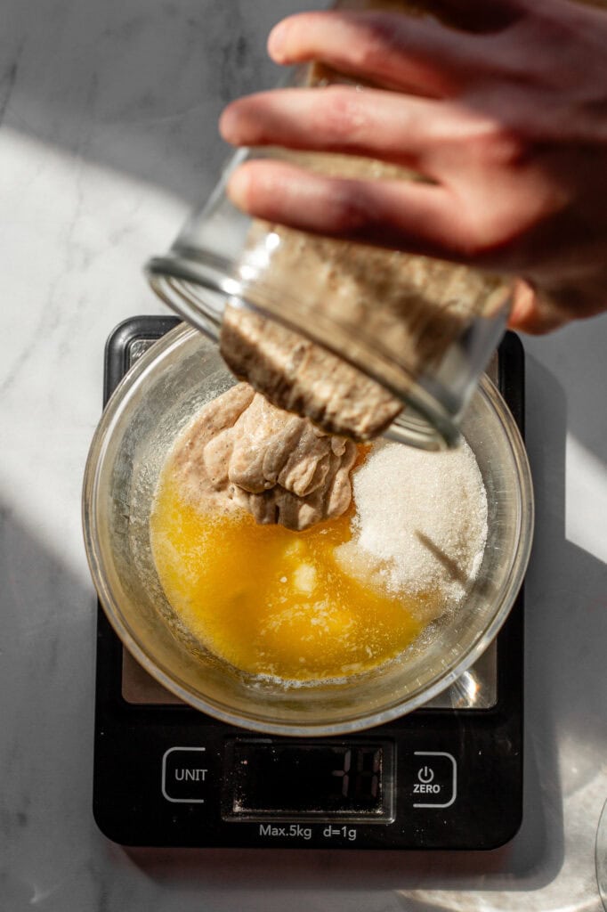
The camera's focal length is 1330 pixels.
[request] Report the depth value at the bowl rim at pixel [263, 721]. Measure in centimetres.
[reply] ~48.3 cm
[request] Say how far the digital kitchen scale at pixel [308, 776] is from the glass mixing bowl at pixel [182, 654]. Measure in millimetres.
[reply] ~76 mm
